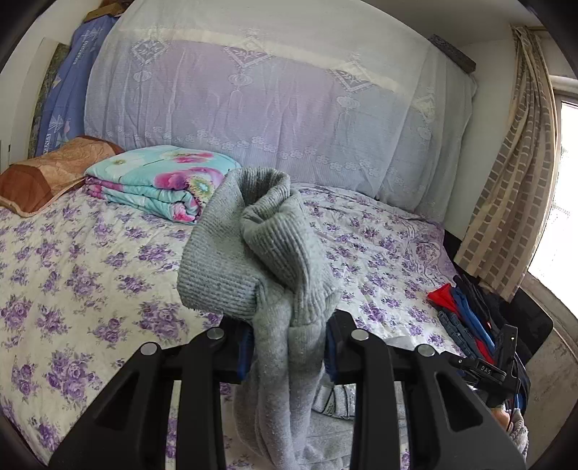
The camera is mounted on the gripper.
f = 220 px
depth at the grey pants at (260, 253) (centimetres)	9.1
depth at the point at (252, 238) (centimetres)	9.2
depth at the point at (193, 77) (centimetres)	66.2
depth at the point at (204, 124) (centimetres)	76.6
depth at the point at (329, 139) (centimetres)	82.1
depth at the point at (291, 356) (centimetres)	8.3
